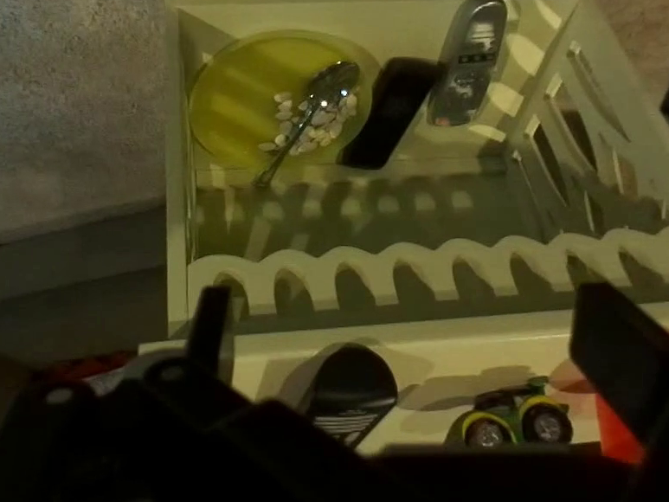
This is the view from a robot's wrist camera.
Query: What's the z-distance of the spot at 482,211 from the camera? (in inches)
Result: Around 29.5 in
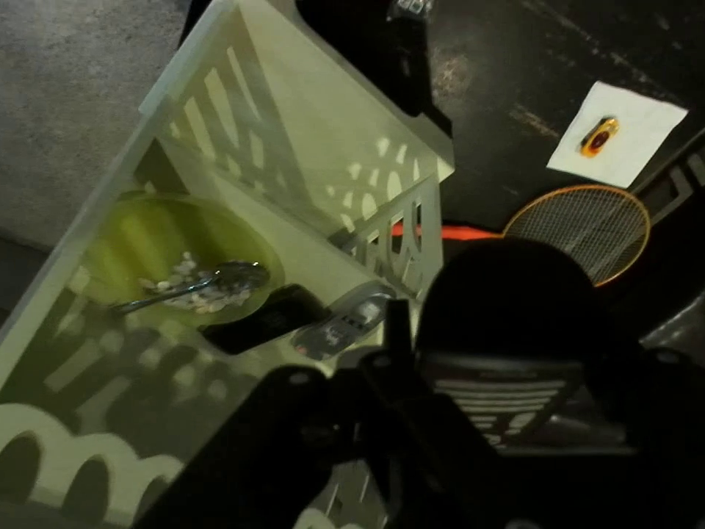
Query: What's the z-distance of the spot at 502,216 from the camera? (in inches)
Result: Around 41.4 in
